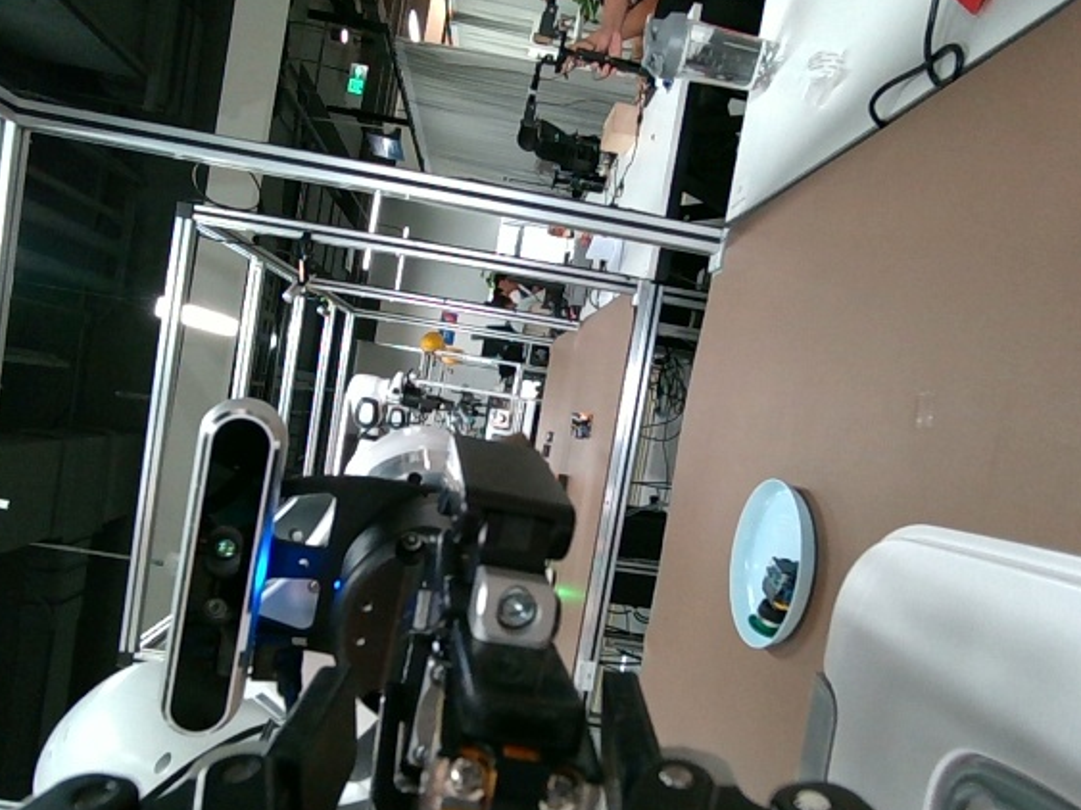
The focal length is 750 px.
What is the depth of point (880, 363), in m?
0.678
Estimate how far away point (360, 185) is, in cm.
121.6
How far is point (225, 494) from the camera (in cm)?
29.0
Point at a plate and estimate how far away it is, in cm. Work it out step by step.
Location: (774, 526)
Edges: (772, 480), (772, 643)
Apparent span = 643 - 480 = 163 px
Real span ≈ 17.6 cm
Depth = focal length × real span / apparent span = 750 × 17.6 / 163 = 81.0 cm
